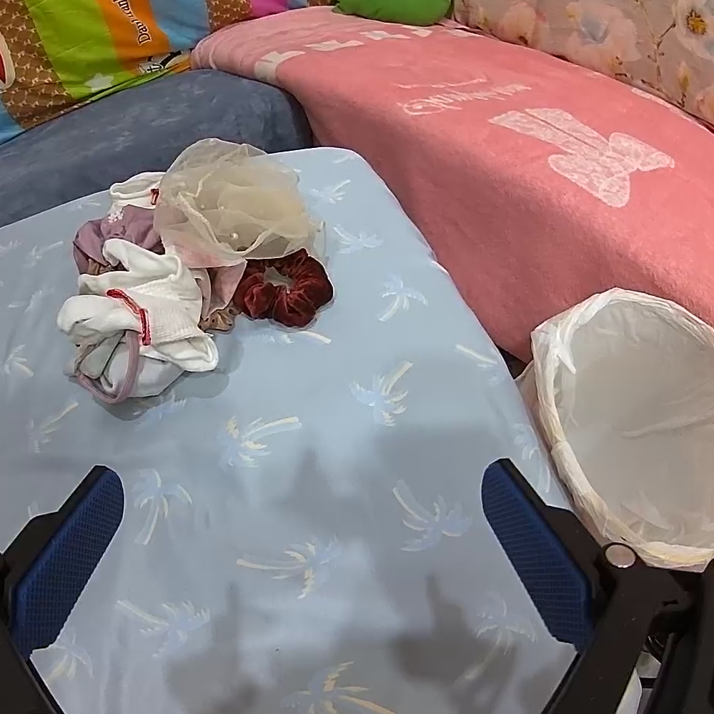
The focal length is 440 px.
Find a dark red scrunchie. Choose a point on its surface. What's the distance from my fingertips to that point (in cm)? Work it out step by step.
Where the fingertips would meet: pixel (303, 454), depth ≈ 13.1 cm
Dark red scrunchie: pixel (291, 306), depth ≈ 33.4 cm
Forward = object depth - fingertip depth = 33.4 - 13.1 = 20.3 cm
Right of the fingertips ≈ -0.9 cm
Down from the fingertips ≈ -6.0 cm
Straight-line distance = sqrt(forward^2 + right^2 + down^2) = sqrt(20.3^2 + (-0.9)^2 + (-6.0)^2) = 21.2 cm
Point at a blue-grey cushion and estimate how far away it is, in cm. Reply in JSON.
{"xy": [105, 141], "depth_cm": 67.4}
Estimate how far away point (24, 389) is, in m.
0.32
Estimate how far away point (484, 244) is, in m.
0.50
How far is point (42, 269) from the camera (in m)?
0.42
